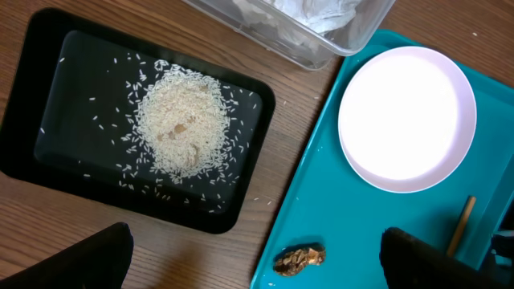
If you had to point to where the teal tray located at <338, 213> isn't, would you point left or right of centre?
left
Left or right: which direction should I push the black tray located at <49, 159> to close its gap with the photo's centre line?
right
